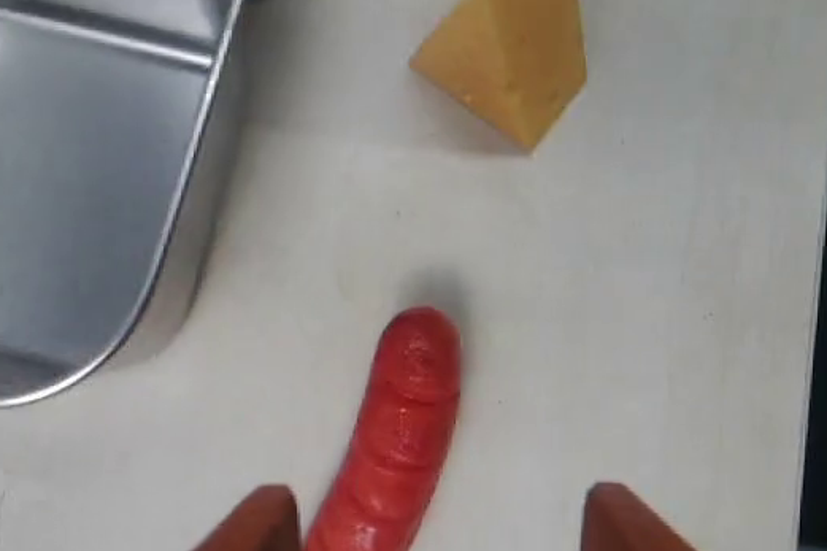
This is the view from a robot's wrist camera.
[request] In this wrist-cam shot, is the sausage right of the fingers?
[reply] No.
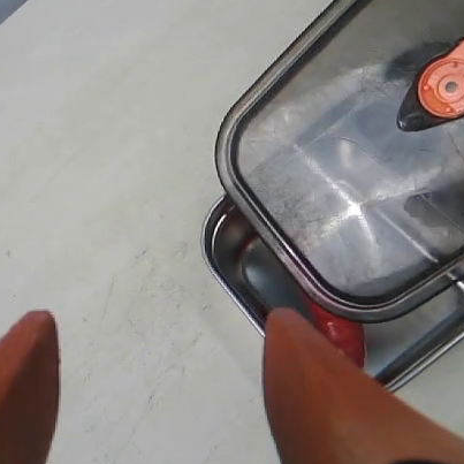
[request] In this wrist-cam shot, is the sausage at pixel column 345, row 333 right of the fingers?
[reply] Yes.
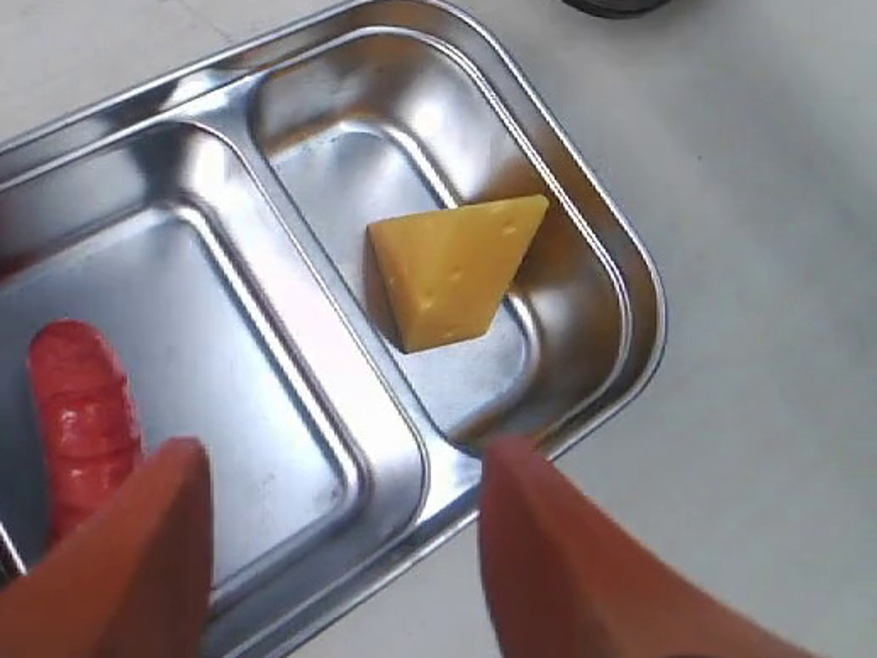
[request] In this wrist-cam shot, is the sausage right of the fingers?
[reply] No.
